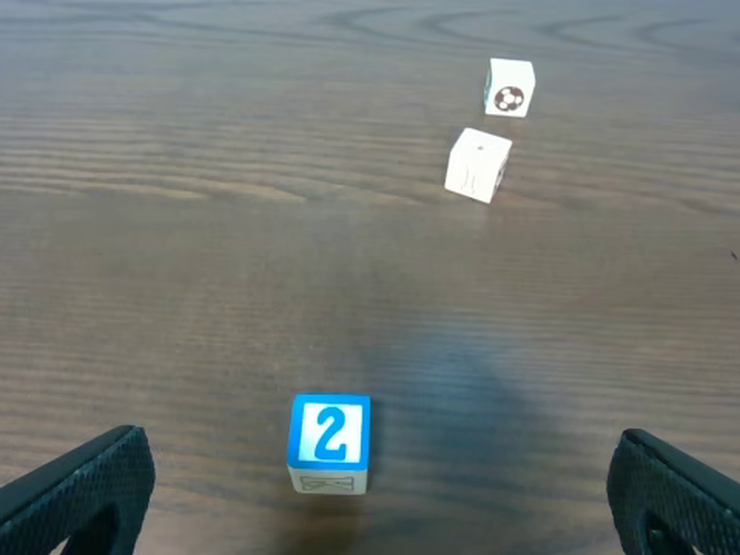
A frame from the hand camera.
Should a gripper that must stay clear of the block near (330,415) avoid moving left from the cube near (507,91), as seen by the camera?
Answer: Yes.
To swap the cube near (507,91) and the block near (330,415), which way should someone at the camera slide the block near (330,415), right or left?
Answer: Right.
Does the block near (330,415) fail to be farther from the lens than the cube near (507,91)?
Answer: Yes.
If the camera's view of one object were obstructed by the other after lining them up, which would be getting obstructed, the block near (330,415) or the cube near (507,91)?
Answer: The cube.
